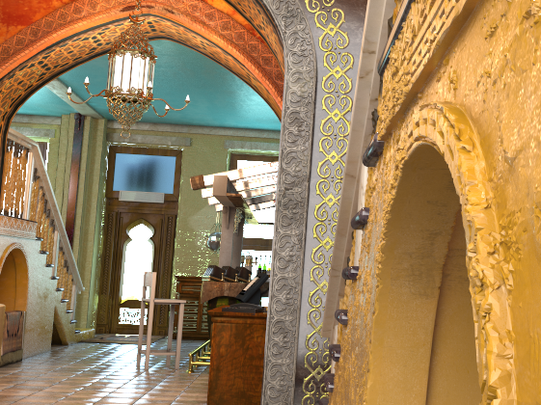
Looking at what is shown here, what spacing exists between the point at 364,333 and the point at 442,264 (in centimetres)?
69

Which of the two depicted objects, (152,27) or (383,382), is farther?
(152,27)

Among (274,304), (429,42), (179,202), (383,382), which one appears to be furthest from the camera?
(179,202)

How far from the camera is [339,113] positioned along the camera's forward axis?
6.61 metres

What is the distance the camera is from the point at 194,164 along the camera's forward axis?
697 inches

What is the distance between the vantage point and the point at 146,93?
8.92 m

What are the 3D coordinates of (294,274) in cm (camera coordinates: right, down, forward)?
(20, 56, 640)

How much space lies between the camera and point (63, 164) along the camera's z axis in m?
17.5

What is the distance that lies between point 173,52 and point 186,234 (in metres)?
6.23

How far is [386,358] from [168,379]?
867 centimetres

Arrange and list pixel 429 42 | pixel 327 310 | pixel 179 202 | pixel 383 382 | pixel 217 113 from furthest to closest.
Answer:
1. pixel 179 202
2. pixel 217 113
3. pixel 327 310
4. pixel 383 382
5. pixel 429 42

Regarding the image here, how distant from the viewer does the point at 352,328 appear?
314cm

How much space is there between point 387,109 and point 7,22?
8.76m

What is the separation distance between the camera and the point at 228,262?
1223 centimetres

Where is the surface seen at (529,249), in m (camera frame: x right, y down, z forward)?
(0.27, 0.05, 0.82)

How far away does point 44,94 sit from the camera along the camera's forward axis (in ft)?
51.4

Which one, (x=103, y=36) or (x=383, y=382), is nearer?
(x=383, y=382)

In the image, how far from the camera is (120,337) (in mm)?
16871

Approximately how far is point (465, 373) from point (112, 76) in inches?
287

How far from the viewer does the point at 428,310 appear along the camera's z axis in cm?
208

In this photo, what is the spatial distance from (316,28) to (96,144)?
1146 cm

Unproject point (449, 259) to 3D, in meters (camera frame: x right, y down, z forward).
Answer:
(0.46, 0.14, 2.03)

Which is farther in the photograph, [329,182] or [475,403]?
[329,182]
